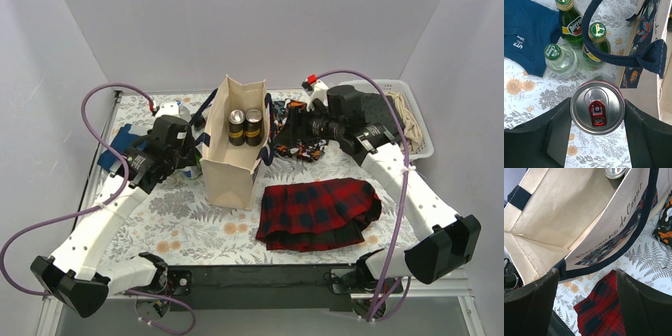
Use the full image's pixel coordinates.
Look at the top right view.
- the can @ (597, 105)_width: 0.05m
- depth reading for the blue shirt @ (520, 35): 0.37m
